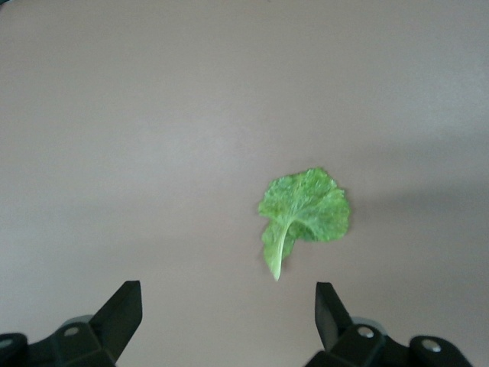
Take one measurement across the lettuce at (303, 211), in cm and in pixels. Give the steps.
True size ≈ 14.0 cm
Opposite edges: (262, 239), (338, 188)
Size in the image = √((338 − 262)² + (239 − 188)²) = 92 px
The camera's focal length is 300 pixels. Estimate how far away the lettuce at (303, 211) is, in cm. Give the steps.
Depth = focal length × true size ÷ size in the image = 300 × 14.0 ÷ 92 = 45.7 cm
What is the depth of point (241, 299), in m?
0.490
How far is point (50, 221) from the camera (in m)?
0.537
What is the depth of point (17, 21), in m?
0.497
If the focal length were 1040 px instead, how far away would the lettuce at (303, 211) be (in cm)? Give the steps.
Depth = focal length × true size ÷ size in the image = 1040 × 14.0 ÷ 92 = 158.3 cm
